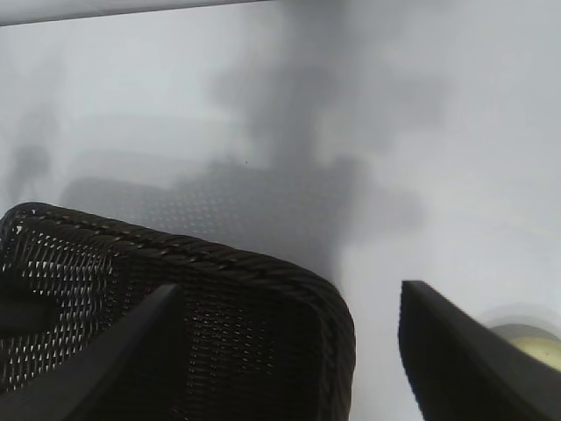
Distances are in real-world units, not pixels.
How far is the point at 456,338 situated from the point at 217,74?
355mm

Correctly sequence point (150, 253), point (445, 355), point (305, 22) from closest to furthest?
point (445, 355) < point (150, 253) < point (305, 22)

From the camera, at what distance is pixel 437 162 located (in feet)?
1.02

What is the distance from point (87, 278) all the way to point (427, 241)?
0.927 feet

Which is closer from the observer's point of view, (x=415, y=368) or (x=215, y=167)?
(x=415, y=368)

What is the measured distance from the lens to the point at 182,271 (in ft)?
1.21

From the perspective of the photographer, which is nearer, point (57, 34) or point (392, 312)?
point (392, 312)

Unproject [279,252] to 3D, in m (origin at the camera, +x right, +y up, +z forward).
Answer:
(-0.003, -0.040, 0.345)

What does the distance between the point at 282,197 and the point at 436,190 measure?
0.11 m

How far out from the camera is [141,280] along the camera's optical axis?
1.269 feet

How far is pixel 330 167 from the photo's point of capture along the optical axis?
341 millimetres

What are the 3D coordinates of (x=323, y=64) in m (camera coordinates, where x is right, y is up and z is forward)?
(0.032, 0.109, 0.360)

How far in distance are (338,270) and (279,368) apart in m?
0.08

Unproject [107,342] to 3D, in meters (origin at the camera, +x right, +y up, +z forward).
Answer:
(-0.034, -0.028, 0.088)

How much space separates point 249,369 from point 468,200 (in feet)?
0.64

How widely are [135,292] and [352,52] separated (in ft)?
0.88

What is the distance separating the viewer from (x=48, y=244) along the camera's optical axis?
1.185 feet

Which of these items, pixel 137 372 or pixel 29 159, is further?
pixel 29 159

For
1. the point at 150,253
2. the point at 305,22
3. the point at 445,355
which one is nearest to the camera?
the point at 445,355

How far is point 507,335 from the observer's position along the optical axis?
0.28m

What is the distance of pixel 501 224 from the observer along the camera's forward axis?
28.8cm

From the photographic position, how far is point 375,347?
305 millimetres

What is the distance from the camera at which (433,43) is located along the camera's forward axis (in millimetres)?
328
